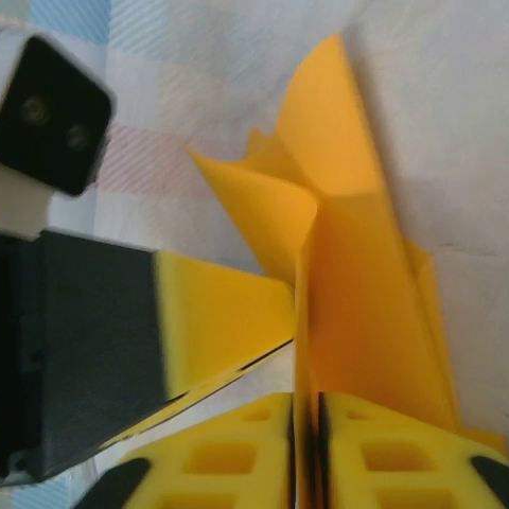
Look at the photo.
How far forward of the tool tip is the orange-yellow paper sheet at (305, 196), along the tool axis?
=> 4.3 centimetres
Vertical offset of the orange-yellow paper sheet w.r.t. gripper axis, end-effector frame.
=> up: 3.6 centimetres
